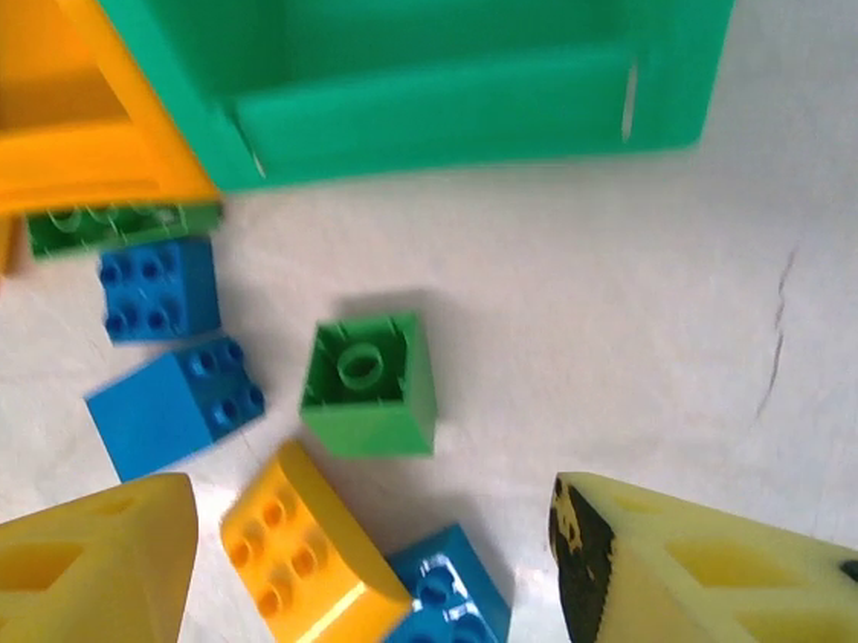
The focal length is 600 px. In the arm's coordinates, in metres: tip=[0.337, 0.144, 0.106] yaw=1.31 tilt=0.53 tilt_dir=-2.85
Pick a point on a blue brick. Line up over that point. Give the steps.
Blue brick: pixel (458, 605)
Spot straight below the gripper: (461, 388)
Offset right in the picture ≈ 0.001 m
Offset up in the picture ≈ -0.058 m
Picture right, in the arm's axes = (cos(yaw), sin(yaw)) = (cos(1.31), sin(1.31)) = (0.258, 0.966)
Picture up, in the arm's axes = (-sin(yaw), cos(yaw)) = (-0.966, 0.258)
Move = offset right · picture right + offset up · picture up = 0.001 · (0.258, 0.966) + (-0.058) · (-0.966, 0.258) = (0.056, -0.014) m
Target = tip + move = (0.337, 0.144) + (0.056, -0.014) = (0.393, 0.130) m
Length of the move = √(0.056² + (-0.014)²) = 0.058 m
Lined up to begin with (within 0.02 m)? 0.058 ≥ 0.02, so no
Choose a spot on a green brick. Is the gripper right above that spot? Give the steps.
Green brick: pixel (367, 402)
Spot straight below the gripper: (461, 388)
Offset right in the picture ≈ -0.024 m
Offset up in the picture ≈ -0.001 m
Picture right, in the arm's axes = (cos(yaw), sin(yaw)) = (cos(1.31), sin(1.31)) = (0.258, 0.966)
Picture up, in the arm's axes = (-sin(yaw), cos(yaw)) = (-0.966, 0.258)
Move = offset right · picture right + offset up · picture up = -0.024 · (0.258, 0.966) + (-0.001) · (-0.966, 0.258) = (-0.005, -0.023) m
Target = tip + move = (0.337, 0.144) + (-0.005, -0.023) = (0.332, 0.121) m
Length of the move = √((-0.005)² + (-0.023)²) = 0.024 m
Lined up (within 0.02 m)? 0.024 ≥ 0.02, so no
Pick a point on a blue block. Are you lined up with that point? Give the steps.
Blue block: pixel (171, 410)
Spot straight below the gripper: (461, 388)
Offset right in the picture ≈ -0.083 m
Offset up in the picture ≈ -0.004 m
Picture right, in the arm's axes = (cos(yaw), sin(yaw)) = (cos(1.31), sin(1.31)) = (0.258, 0.966)
Picture up, in the arm's axes = (-sin(yaw), cos(yaw)) = (-0.966, 0.258)
Move = offset right · picture right + offset up · picture up = -0.083 · (0.258, 0.966) + (-0.004) · (-0.966, 0.258) = (-0.018, -0.081) m
Target = tip + move = (0.337, 0.144) + (-0.018, -0.081) = (0.319, 0.063) m
Length of the move = √((-0.018)² + (-0.081)²) = 0.083 m
Lined up (within 0.02 m)? 0.083 ≥ 0.02, so no
